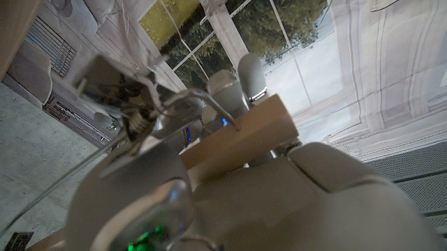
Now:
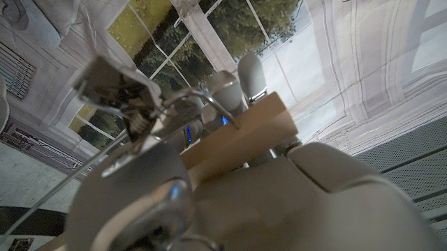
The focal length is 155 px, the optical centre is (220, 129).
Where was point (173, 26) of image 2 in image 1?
[199, 23]
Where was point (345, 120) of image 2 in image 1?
[359, 128]
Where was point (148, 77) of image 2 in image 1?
[171, 68]
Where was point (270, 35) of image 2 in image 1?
[291, 40]
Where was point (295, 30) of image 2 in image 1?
[317, 37]
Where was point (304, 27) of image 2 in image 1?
[326, 35]
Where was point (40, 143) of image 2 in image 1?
[75, 116]
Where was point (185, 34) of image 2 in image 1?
[209, 32]
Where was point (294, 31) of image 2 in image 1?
[316, 37]
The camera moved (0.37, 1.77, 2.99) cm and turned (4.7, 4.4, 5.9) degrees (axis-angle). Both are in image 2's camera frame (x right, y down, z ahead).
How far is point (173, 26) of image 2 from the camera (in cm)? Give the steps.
Same point in image 1: (199, 23)
Lens distortion: small, but non-square pixels can throw off triangulation
Estimated depth ≈ 31.6 cm
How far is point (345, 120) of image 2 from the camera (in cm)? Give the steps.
Same point in image 1: (359, 128)
Lens distortion: small
Without the rotation = (359, 128) rotated by (-4.7, -4.4, -5.9) degrees = (339, 128)
Disparity in y = 128 - 120 = 8 px, too small to triangulate
Estimated depth ≈ 46.5 cm
